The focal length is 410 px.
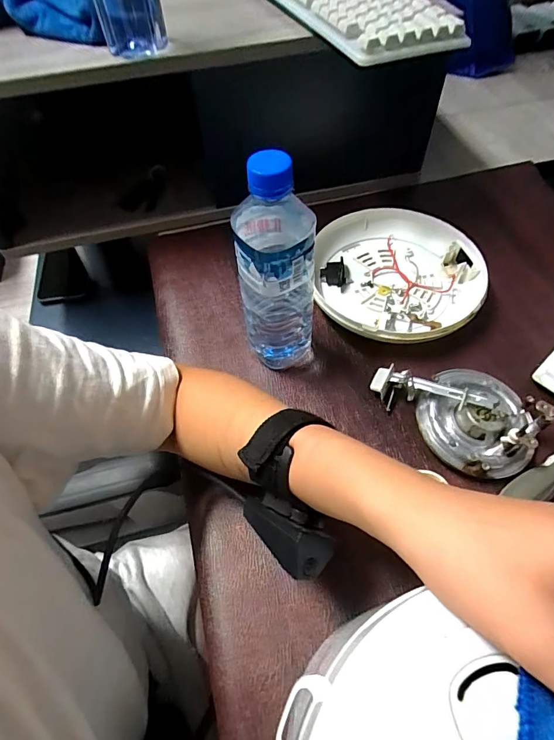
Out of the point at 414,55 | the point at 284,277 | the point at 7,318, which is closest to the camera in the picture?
the point at 7,318

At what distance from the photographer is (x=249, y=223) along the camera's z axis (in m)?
0.363

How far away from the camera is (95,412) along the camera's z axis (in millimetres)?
273

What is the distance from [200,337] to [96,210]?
27.6 centimetres

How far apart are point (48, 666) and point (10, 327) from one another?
18.6cm

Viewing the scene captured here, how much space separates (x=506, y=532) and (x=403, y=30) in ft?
1.532

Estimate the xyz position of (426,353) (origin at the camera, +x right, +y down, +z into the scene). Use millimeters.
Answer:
(165, -18, 457)

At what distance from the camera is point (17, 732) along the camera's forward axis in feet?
0.615

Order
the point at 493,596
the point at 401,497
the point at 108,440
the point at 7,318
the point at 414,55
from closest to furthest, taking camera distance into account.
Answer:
1. the point at 493,596
2. the point at 401,497
3. the point at 7,318
4. the point at 108,440
5. the point at 414,55

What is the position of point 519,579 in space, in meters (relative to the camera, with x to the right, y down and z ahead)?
(0.089, 0.076, 0.152)

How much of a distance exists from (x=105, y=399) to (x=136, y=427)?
3.2 centimetres

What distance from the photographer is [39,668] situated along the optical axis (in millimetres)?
210

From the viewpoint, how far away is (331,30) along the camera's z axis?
16.22 inches

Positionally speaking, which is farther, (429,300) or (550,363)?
(429,300)

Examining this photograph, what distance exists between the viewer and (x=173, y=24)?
54.3 centimetres

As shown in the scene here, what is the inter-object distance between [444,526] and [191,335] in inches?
14.43

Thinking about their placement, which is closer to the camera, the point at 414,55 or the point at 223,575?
the point at 223,575

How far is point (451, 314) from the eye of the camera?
1.609ft

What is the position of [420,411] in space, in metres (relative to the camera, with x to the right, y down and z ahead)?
(0.141, 0.040, 0.406)

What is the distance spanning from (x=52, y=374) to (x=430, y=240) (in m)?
0.467

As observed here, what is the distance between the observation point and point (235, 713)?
294 millimetres

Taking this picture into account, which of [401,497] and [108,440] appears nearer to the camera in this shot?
[401,497]

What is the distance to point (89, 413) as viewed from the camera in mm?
270
